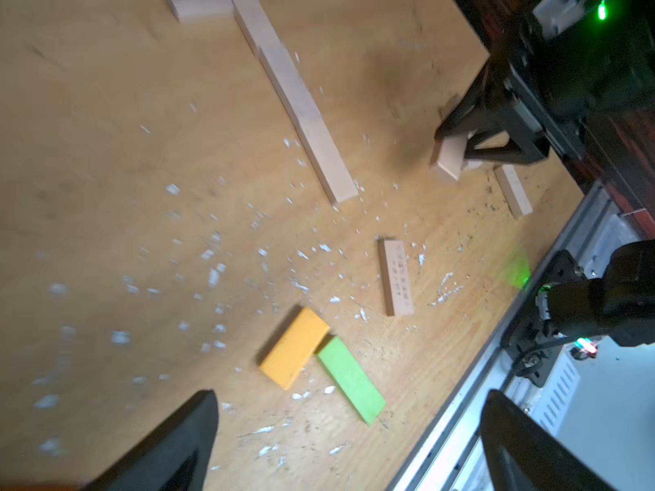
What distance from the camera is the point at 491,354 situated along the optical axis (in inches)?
12.37

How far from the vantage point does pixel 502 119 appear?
0.19 m

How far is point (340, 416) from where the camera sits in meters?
0.25

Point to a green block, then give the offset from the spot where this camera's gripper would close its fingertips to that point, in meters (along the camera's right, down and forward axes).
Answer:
(351, 378), offset (0.017, 0.061, 0.152)

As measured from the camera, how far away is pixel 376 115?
0.35m

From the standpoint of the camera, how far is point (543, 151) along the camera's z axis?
0.20 metres

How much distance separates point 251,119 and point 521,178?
1.336ft

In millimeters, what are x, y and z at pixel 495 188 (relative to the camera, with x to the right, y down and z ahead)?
(250, -80, 395)

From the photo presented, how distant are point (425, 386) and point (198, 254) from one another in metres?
0.25

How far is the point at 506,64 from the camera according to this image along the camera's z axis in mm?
179

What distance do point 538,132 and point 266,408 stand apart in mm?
289

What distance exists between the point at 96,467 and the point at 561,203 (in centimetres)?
63.6

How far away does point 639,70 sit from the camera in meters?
0.14

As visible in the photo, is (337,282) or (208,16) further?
(208,16)

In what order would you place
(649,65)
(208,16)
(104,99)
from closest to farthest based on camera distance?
(649,65) → (104,99) → (208,16)

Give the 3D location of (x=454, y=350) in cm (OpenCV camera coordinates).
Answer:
(14.4, 11.1, 30.2)

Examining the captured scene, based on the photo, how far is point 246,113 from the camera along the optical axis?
0.29 meters

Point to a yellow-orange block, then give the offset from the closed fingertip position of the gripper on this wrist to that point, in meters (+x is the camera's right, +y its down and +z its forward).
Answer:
(293, 346), offset (-0.033, 0.029, 0.141)

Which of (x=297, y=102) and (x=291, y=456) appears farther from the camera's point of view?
(x=297, y=102)
